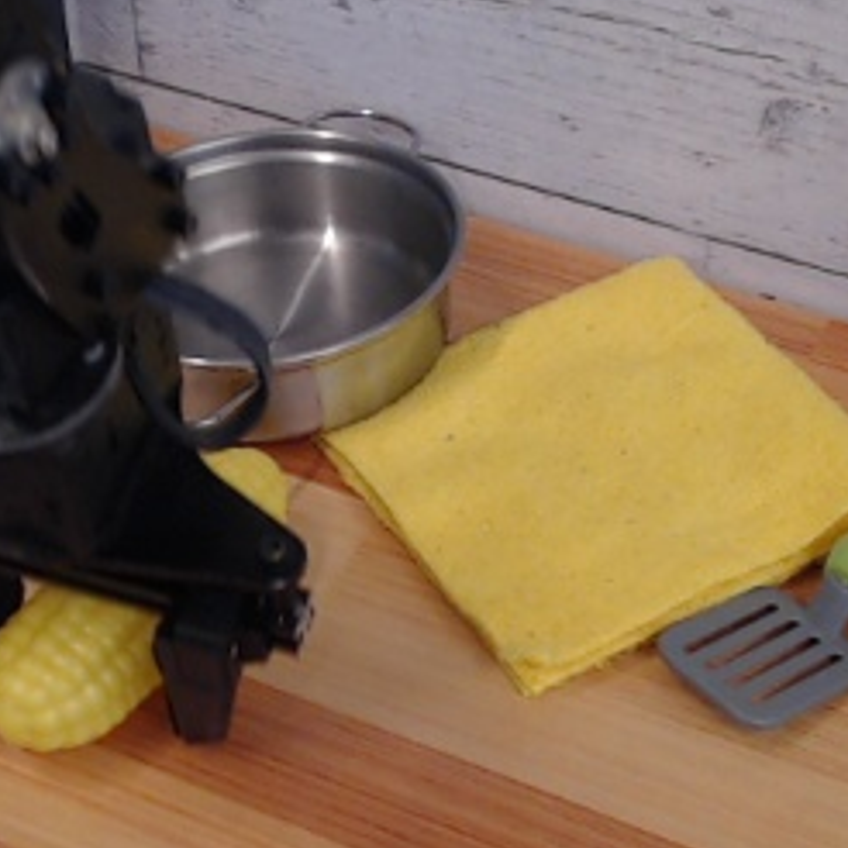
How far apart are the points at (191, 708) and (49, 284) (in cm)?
12.8
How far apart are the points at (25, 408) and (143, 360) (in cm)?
4.3
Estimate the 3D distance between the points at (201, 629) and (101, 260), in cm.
9.0
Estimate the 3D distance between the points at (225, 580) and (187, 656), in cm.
2.3
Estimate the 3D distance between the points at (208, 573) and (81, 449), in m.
0.036
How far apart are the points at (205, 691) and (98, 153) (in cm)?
13.0
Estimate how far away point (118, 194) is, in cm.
32.8
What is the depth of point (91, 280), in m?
0.330
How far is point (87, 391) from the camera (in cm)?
35.3
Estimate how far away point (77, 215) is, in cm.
33.5
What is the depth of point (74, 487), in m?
0.370
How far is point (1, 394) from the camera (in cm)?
34.7
